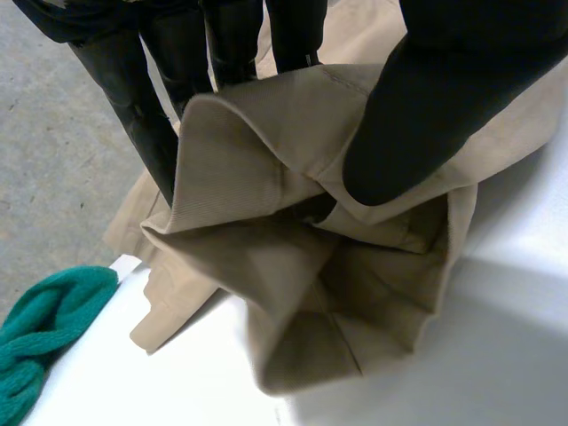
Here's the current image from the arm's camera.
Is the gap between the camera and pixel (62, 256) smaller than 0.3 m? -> no
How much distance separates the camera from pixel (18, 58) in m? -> approx. 0.492 m
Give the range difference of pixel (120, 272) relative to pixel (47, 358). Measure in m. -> approx. 0.148 m
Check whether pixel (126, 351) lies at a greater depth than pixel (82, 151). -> no
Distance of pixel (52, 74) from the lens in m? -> approx. 0.512 m
